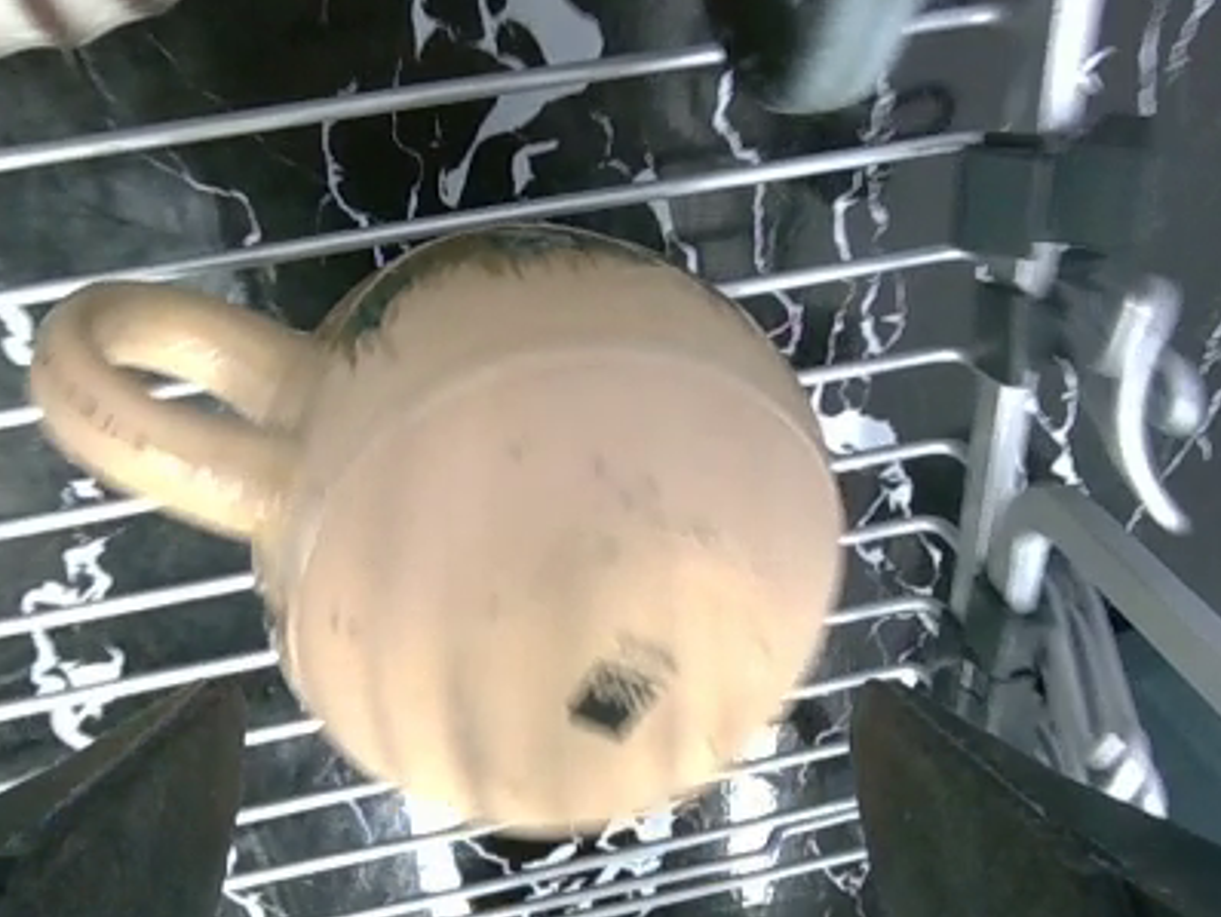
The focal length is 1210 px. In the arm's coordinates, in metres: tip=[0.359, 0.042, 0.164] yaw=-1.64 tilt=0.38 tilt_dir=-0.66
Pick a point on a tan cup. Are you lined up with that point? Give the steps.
Tan cup: at (547, 538)
Where the gripper would land: (511, 608)
Error right in the picture ≈ 0.005 m
Error up in the picture ≈ 0.009 m
Picture right, in the arm's axes = (cos(yaw), sin(yaw)) = (cos(-1.64), sin(-1.64)) = (-0.069, -0.998)
Picture up, in the arm's axes = (-sin(yaw), cos(yaw)) = (0.998, -0.069)
Move = error right × picture right + error up × picture up = 0.005 × (-0.069, -0.998) + 0.009 × (0.998, -0.069) = (0.009, -0.006) m
Target = tip + move = (0.359, 0.042) + (0.009, -0.006) = (0.368, 0.036) m
Length of the move = √(0.009² + (-0.006)²) = 0.011 m
Lined up (within 0.02 m)? 0.011 < 0.02, so yes
